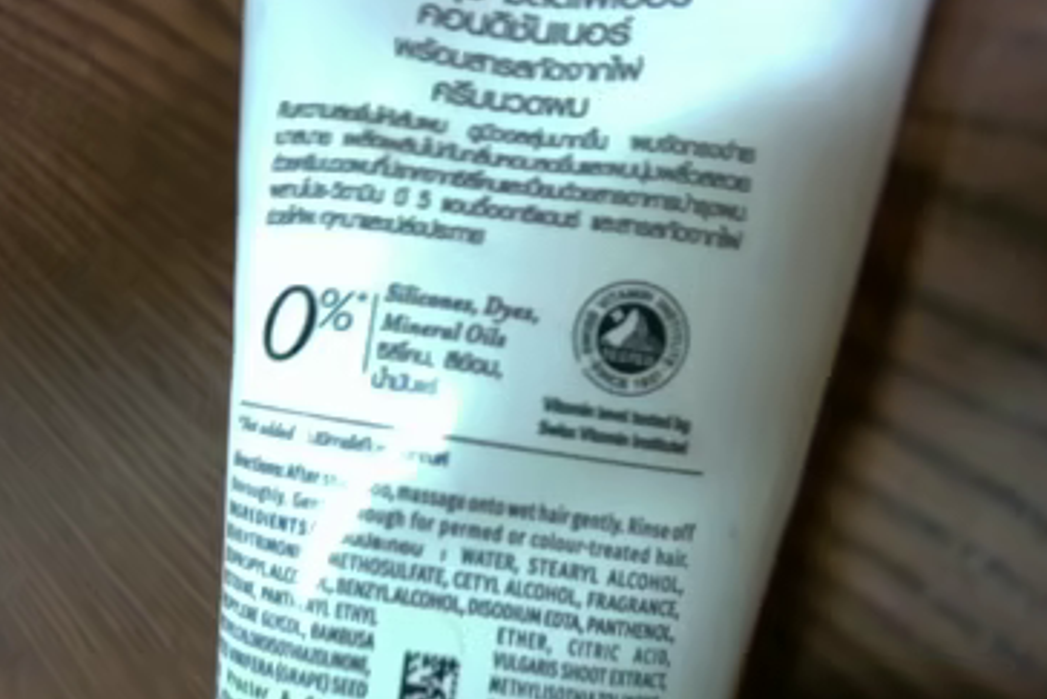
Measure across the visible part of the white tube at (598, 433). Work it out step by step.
Real span ≈ 4.4 cm
Edge pixels: (232, 417), (806, 443)
Span in the image = √((806 − 232)² + (443 − 417)²) = 575 px
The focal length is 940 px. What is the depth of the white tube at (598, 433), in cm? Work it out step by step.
Depth = focal length × real span / span in the image = 940 × 4.4 / 575 = 7.2 cm
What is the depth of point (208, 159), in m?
0.16
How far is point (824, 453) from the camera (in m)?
0.10
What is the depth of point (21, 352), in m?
0.20
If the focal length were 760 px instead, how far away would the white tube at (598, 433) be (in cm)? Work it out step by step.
Depth = focal length × real span / span in the image = 760 × 4.4 / 575 = 5.8 cm
